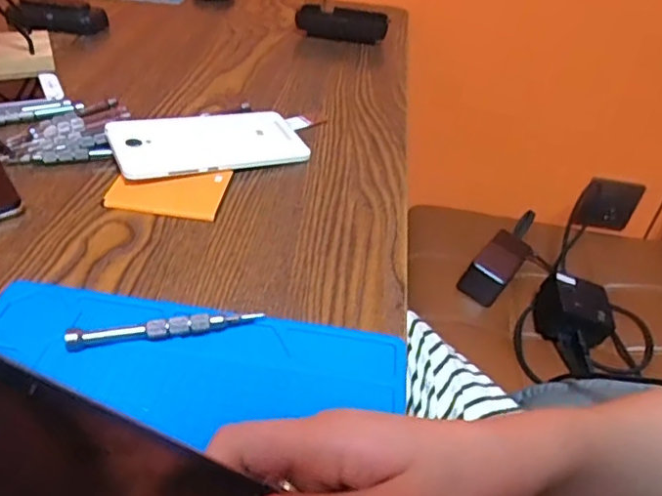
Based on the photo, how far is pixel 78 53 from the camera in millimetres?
625

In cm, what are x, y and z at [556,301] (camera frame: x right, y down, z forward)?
(28.3, 6.7, 76.2)

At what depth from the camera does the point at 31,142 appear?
45.6 centimetres

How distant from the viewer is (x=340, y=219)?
16.74 inches

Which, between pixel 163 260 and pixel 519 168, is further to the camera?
pixel 519 168

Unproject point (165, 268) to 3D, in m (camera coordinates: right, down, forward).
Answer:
(-0.103, 0.013, 0.366)

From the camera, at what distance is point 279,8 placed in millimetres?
797

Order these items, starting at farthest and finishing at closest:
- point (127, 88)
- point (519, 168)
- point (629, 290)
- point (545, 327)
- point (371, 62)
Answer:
1. point (519, 168)
2. point (629, 290)
3. point (545, 327)
4. point (371, 62)
5. point (127, 88)

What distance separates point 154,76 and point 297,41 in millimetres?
188

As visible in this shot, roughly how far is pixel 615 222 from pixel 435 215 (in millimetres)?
309

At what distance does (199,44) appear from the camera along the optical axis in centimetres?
68.3

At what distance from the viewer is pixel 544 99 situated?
2.931 feet

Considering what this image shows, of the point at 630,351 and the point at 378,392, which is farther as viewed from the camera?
the point at 630,351

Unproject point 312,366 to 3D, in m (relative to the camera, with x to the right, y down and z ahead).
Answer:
(-0.010, 0.063, 0.313)

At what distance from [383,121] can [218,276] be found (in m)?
0.263

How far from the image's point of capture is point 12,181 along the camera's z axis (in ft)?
1.366

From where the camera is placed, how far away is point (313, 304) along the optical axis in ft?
1.157

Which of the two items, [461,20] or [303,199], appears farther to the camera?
[461,20]

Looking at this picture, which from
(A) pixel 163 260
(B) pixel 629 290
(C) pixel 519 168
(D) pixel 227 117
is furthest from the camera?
(C) pixel 519 168

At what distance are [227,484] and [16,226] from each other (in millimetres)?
277

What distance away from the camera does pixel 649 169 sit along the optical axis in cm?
105.4

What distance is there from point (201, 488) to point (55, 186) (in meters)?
0.311

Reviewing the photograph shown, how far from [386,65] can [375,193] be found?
0.905 ft
